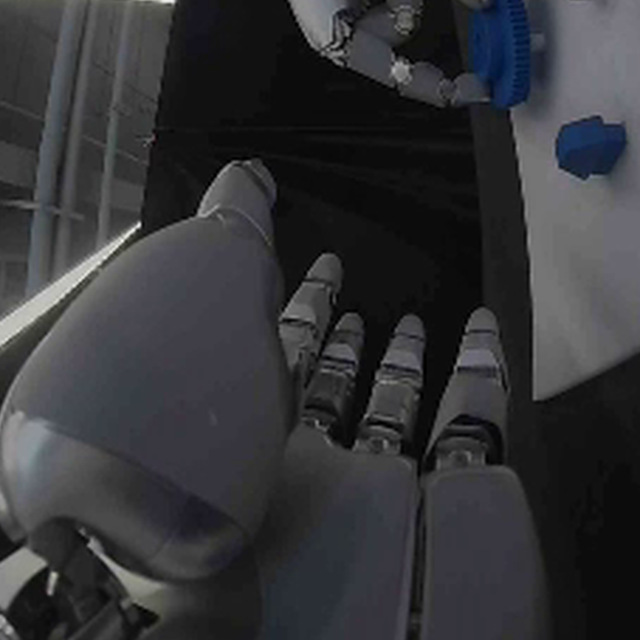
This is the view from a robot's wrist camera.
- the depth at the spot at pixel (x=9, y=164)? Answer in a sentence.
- It's 161 centimeters away.
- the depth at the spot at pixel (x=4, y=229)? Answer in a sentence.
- It's 190 centimeters away.
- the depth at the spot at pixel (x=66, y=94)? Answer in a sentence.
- It's 178 centimeters away.
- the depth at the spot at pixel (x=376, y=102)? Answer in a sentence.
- It's 107 centimeters away.
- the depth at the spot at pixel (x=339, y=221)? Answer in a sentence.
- It's 98 centimeters away.
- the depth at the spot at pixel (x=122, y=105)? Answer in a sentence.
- It's 213 centimeters away.
